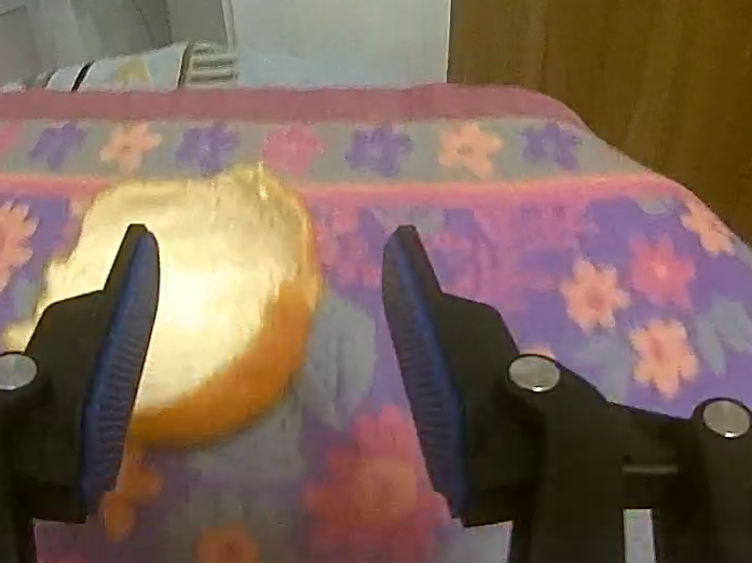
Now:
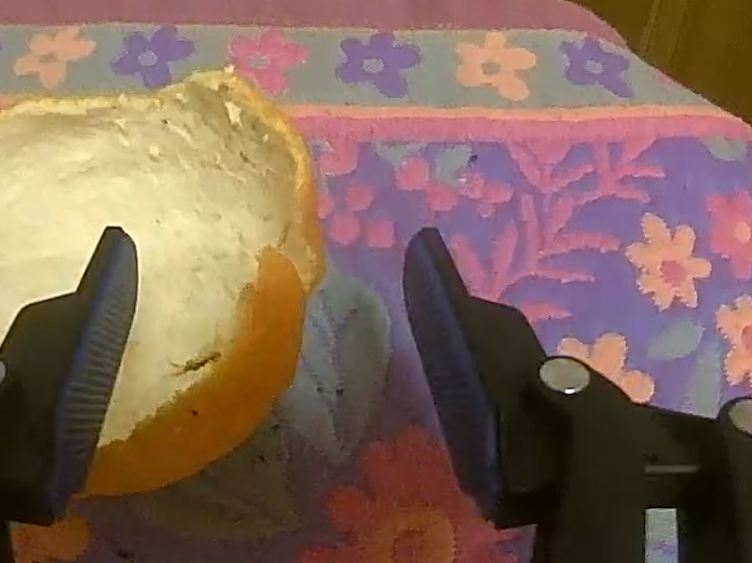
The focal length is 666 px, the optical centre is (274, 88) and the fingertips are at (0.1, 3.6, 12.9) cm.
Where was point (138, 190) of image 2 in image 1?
[199, 249]
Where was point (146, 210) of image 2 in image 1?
[204, 263]
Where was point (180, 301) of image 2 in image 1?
[224, 323]
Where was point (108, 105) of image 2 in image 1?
[180, 188]
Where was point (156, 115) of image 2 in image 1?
[213, 195]
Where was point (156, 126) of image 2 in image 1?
[213, 203]
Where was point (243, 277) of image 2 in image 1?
[266, 300]
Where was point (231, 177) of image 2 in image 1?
[263, 236]
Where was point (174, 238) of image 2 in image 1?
[223, 281]
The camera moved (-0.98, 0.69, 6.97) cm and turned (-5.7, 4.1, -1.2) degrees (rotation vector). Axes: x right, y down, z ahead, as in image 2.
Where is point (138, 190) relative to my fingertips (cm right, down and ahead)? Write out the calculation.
Match in image 1: (199, 249)
Lens distortion: too large to triangulate
Depth by eye ≈ 15.0 cm
Right of the camera = (x - centre x) · depth / focal length = (138 - 274) · 15.0 / 666 = -3.1 cm
Down from the camera = (y - centre y) · depth / focal length = (190 - 88) · 15.0 / 666 = 2.3 cm
Offset = (right, down, depth) - fingertips = (-3.1, 2.3, 15.0) - (0.1, 3.6, 12.9) = (-3.2, -1.3, 2.1) cm
Would the fingertips close on that exact spot? no
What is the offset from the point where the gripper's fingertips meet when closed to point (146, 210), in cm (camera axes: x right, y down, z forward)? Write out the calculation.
Match in image 1: (204, 263)
Lens distortion: too large to triangulate
Depth by eye ≈ 15.1 cm
Right of the camera ≈ -3.0 cm
Down from the camera ≈ 2.9 cm
Offset = (right, down, depth) - fingertips = (-3.0, 2.9, 15.1) - (0.1, 3.6, 12.9) = (-3.1, -0.7, 2.2) cm
Would the fingertips close on that exact spot? no
